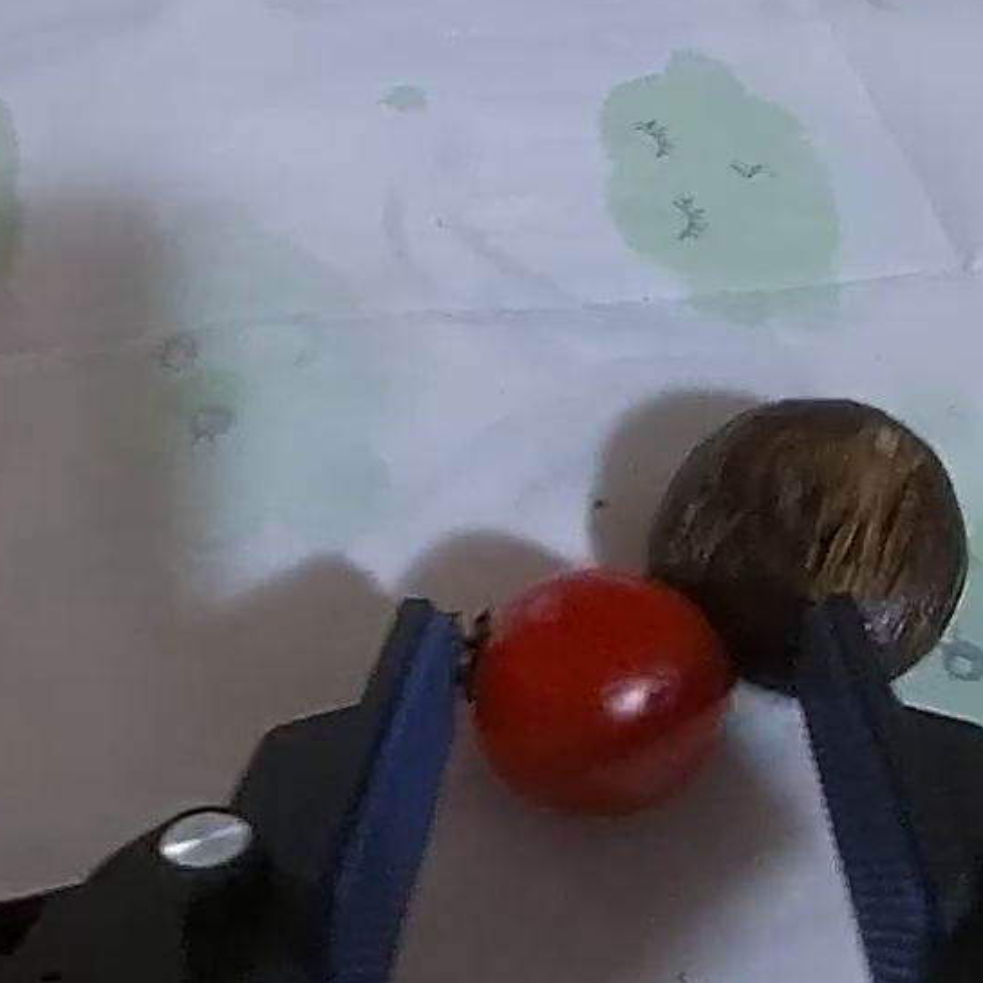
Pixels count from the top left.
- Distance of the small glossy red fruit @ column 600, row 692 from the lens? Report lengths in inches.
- 4.4 inches
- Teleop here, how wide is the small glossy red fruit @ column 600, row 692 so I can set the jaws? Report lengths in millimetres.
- 28 millimetres
